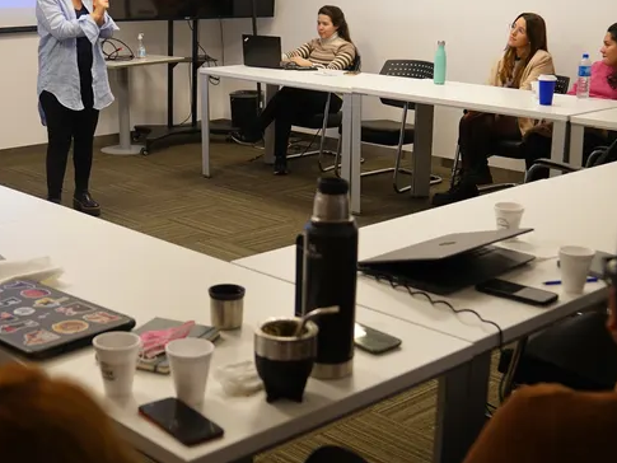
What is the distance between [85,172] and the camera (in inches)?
209

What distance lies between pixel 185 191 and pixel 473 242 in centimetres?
392

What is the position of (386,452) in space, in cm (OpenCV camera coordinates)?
(22, 64, 287)

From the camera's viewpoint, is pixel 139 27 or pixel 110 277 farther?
pixel 139 27

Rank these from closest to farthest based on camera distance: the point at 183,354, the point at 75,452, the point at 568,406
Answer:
the point at 75,452 < the point at 568,406 < the point at 183,354

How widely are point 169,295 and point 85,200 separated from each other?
11.1ft

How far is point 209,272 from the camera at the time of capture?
2.27 metres

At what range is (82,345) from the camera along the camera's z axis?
179 cm

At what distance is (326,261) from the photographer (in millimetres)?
1604

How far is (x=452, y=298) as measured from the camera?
82.7 inches

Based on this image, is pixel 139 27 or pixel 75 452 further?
pixel 139 27

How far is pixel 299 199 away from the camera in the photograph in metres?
5.79

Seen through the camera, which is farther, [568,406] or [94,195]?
[94,195]

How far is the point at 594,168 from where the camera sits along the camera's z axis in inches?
135

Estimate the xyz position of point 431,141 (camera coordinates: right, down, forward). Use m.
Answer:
(0.74, -0.54, 6.02)

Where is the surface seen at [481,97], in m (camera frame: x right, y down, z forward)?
(0.89, -0.69, 5.18)

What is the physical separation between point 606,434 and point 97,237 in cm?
169

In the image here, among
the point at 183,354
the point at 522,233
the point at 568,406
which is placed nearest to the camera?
the point at 568,406

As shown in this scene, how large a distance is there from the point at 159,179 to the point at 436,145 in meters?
2.04

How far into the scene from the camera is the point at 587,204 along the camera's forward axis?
9.65 feet

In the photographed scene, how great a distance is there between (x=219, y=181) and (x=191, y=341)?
471 centimetres

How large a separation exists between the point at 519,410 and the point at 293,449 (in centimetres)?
175

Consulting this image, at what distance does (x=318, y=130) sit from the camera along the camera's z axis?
24.8ft
